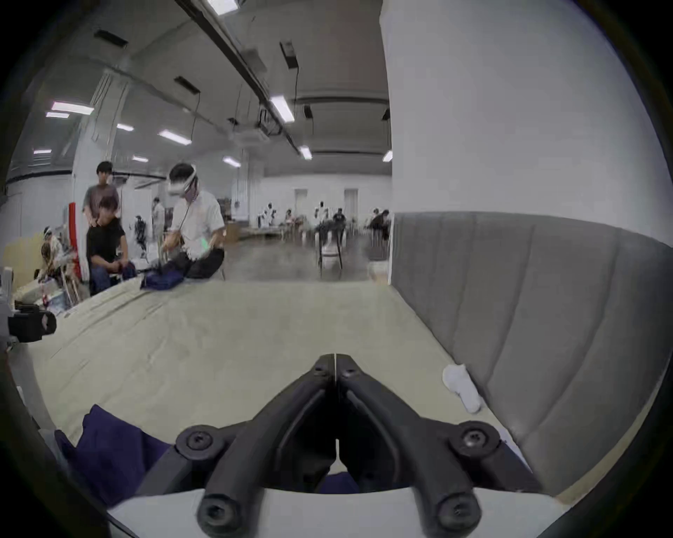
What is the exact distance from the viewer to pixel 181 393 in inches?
11.59

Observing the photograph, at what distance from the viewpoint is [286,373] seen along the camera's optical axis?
1.369 ft

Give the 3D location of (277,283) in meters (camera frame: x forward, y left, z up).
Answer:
(1.054, 0.320, -0.074)

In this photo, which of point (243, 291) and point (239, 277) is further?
point (239, 277)

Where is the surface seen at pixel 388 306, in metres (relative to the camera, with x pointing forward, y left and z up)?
(0.790, -0.214, -0.151)

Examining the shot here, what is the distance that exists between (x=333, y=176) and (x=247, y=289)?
862.0 cm

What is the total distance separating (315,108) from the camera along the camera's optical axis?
20.420 feet

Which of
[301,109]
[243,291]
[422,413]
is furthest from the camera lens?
[301,109]

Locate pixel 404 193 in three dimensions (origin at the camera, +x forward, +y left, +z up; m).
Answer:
(1.143, -0.422, 0.475)

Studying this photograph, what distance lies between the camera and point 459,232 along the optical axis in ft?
1.427

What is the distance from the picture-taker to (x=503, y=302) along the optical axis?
284mm

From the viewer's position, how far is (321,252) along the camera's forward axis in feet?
10.693

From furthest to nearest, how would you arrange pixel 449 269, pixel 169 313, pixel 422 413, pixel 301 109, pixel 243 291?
pixel 301 109
pixel 243 291
pixel 169 313
pixel 449 269
pixel 422 413

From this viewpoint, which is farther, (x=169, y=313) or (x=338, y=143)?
(x=338, y=143)

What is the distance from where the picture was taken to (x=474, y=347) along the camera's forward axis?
35.6 centimetres

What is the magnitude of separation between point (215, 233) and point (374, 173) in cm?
864.2

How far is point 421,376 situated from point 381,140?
10.948 meters

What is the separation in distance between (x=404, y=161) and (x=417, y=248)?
73.7cm

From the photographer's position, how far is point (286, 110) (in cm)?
360.7

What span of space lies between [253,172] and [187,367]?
9.819 m

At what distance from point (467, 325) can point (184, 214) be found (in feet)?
5.793

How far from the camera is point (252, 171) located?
8150mm

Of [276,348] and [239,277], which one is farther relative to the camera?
[239,277]
